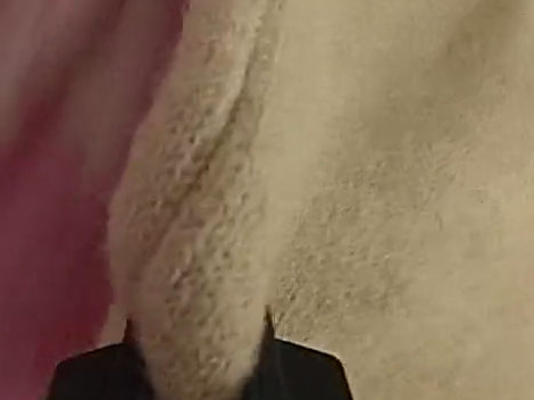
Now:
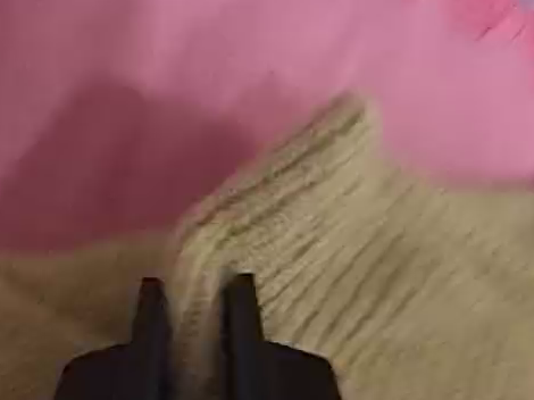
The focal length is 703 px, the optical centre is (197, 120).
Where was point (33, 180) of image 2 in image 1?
out of view
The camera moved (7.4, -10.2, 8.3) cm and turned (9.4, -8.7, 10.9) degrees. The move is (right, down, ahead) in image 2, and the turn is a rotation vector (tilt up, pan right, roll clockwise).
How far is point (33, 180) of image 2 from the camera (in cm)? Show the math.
In image 1: out of view, so can't triangulate
Depth ≈ 15.2 cm
